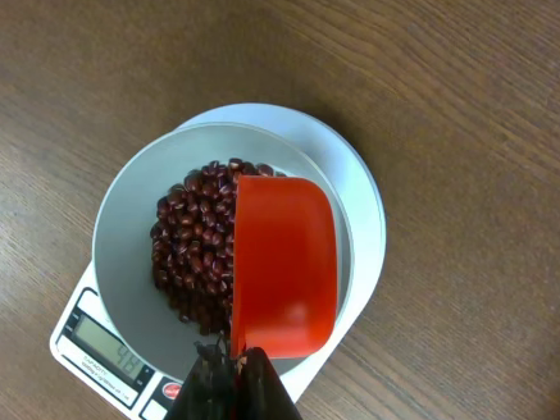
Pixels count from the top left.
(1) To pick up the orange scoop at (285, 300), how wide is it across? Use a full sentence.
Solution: The span of the orange scoop at (285, 300) from edge to edge is 2.9 cm.
